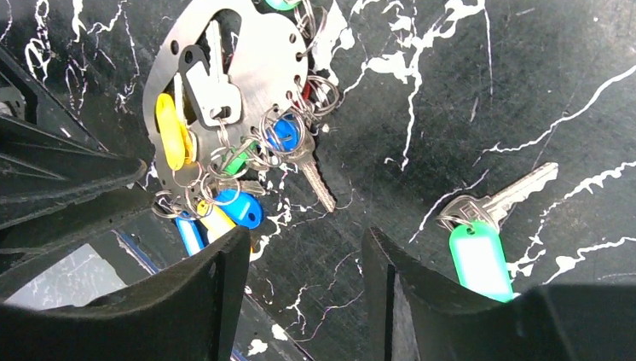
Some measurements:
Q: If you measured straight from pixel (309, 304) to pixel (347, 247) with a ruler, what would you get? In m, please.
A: 0.059 m
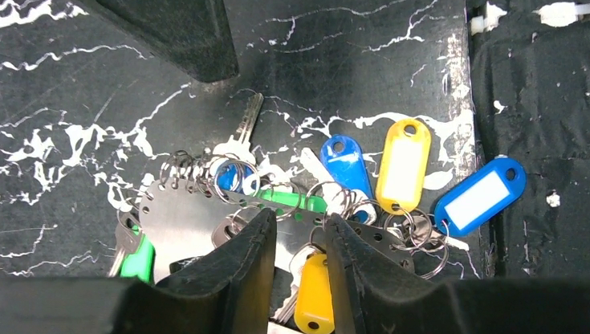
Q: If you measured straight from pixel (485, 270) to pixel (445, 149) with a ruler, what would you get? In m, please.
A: 0.061 m
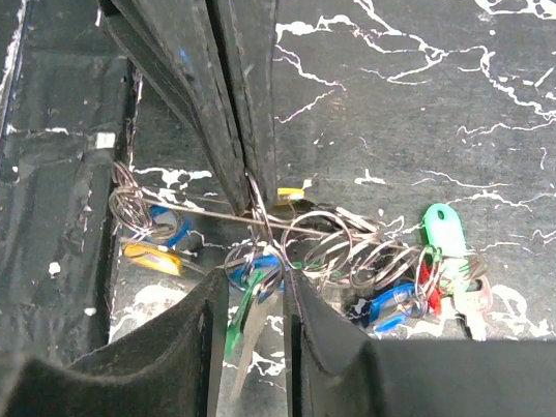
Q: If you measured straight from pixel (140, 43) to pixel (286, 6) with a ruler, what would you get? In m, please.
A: 0.155 m
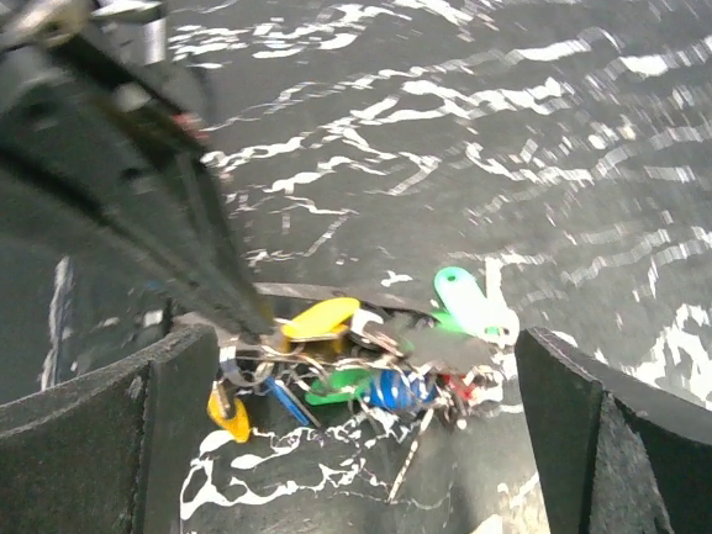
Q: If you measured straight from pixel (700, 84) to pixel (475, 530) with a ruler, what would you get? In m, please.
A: 0.327 m
